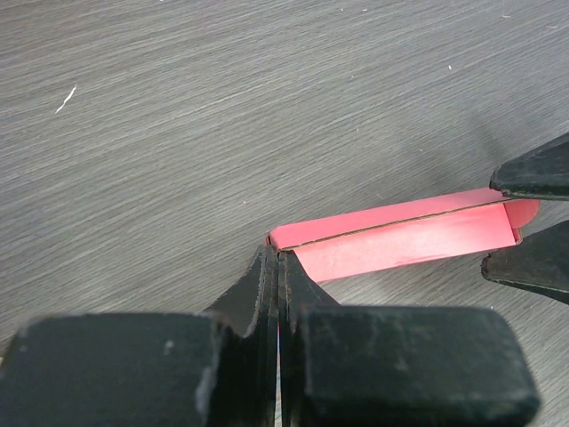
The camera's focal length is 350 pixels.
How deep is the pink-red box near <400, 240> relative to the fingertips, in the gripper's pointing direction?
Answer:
Estimated 0.9cm.
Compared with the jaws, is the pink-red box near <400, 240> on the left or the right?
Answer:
The pink-red box near <400, 240>? right.
